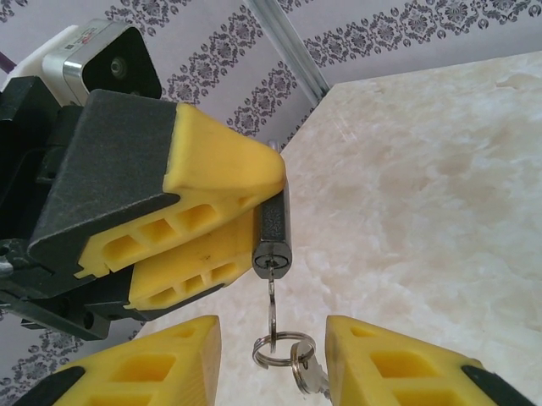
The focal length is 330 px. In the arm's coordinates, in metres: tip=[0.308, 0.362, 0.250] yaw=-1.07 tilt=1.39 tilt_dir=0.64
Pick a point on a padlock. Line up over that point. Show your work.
Padlock: pixel (272, 232)
Where the gripper would land: below the image
Gap right in the image ≈ 0.010 m
Gap up in the image ≈ 0.024 m
Image right, in the arm's axes = (cos(yaw), sin(yaw)) = (cos(-1.07), sin(-1.07)) = (0.480, -0.877)
Image up, in the arm's axes = (-sin(yaw), cos(yaw)) = (0.877, 0.480)
Move = gap right * image right + gap up * image up = 0.010 * (0.480, -0.877) + 0.024 * (0.877, 0.480) = (0.026, 0.003) m
Target = tip + move = (0.308, 0.362) + (0.026, 0.003) = (0.334, 0.365) m
Distance to move = sqrt(0.026^2 + 0.003^2) = 0.026 m
Lined up already (within 0.02 m)? 0.026 >= 0.02, so no
